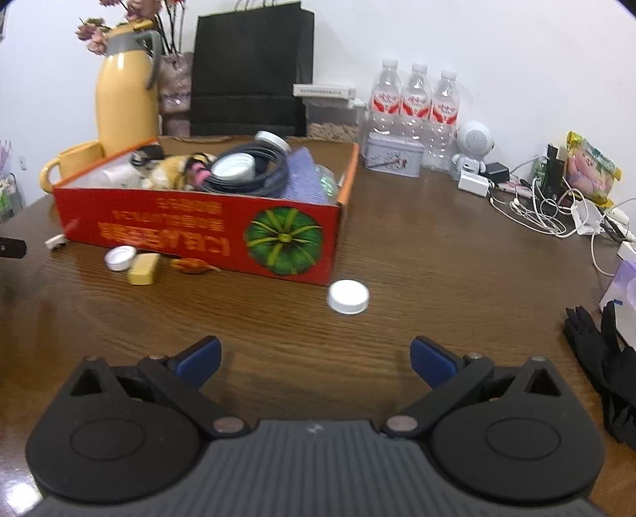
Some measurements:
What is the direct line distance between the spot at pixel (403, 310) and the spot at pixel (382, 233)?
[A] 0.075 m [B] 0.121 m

B

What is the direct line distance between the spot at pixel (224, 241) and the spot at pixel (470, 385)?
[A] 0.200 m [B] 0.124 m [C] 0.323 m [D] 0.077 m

A

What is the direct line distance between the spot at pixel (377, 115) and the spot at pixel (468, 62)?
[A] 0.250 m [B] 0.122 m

A

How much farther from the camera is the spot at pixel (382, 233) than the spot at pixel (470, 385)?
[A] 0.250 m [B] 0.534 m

A

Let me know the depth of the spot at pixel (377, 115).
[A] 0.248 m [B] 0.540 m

B

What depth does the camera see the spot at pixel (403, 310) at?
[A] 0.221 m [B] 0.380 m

A

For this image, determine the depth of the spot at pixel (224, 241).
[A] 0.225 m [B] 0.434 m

A

